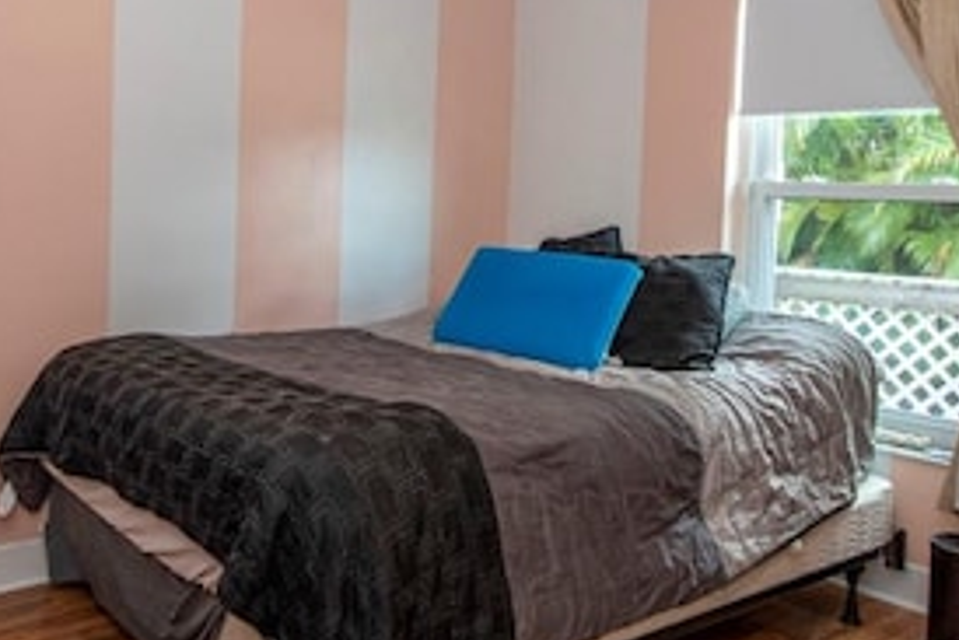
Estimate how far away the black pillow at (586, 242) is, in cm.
376.4
